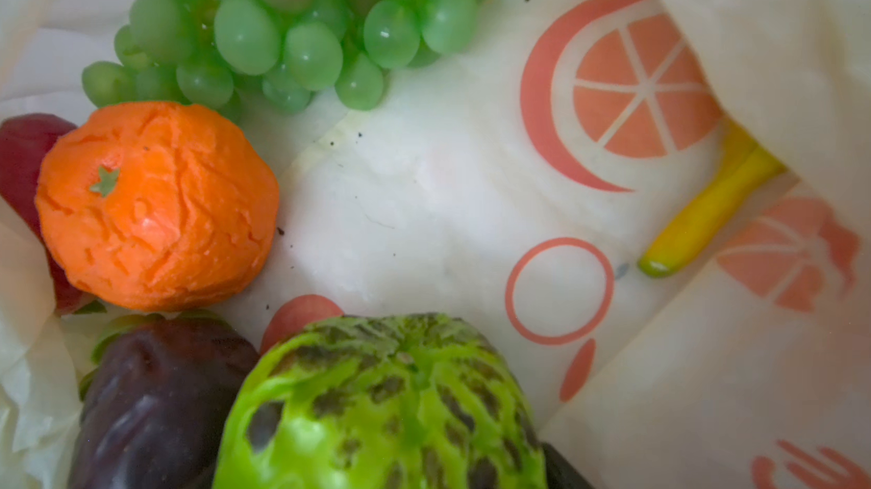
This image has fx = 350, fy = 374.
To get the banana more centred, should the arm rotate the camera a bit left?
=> No
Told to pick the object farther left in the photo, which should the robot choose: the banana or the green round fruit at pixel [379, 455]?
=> The green round fruit
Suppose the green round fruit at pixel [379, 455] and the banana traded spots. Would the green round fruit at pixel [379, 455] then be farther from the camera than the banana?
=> Yes
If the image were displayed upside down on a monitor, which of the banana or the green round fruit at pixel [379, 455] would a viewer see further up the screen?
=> The green round fruit
